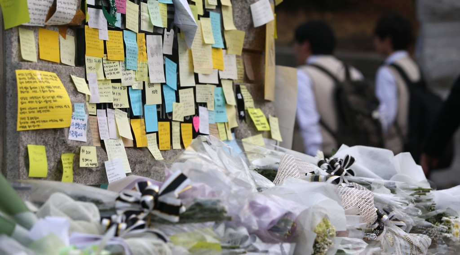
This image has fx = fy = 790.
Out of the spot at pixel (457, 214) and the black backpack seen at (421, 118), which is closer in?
the spot at pixel (457, 214)
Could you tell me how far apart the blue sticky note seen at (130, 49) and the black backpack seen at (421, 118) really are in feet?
8.1 ft
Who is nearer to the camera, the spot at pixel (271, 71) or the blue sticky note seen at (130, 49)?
the blue sticky note seen at (130, 49)
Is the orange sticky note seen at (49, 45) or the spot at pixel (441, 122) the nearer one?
the orange sticky note seen at (49, 45)
